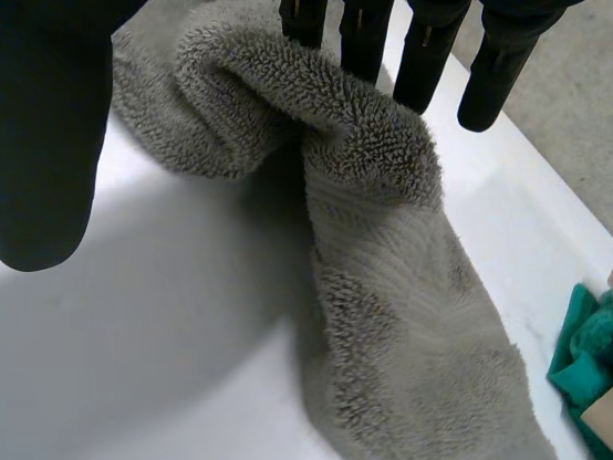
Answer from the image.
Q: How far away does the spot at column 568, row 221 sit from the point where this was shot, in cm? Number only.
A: 52.1
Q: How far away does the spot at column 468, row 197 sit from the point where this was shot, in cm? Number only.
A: 38.0
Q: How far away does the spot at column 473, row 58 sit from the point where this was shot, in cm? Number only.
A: 63.6
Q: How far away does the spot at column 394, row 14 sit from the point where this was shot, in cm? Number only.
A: 57.0
